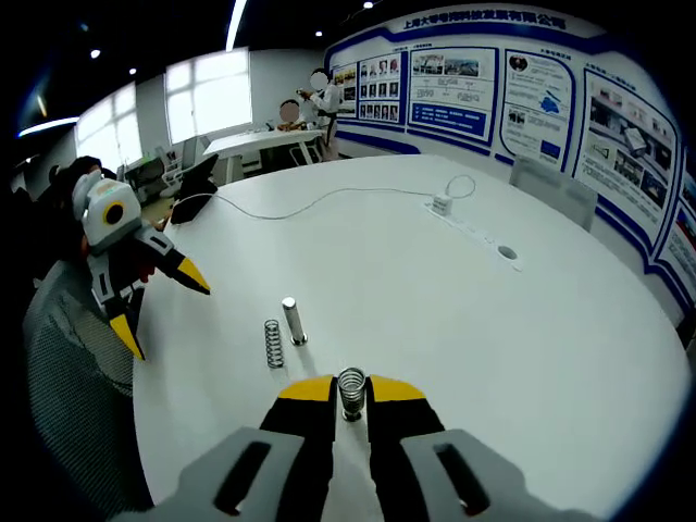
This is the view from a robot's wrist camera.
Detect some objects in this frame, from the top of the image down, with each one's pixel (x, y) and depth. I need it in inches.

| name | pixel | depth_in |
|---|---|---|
| white table | [231, 148] | 62.9 |
| gray mesh chair | [296, 153] | 83.3 |
| white power adapter | [442, 203] | 16.9 |
| silver metal pin | [298, 337] | 8.4 |

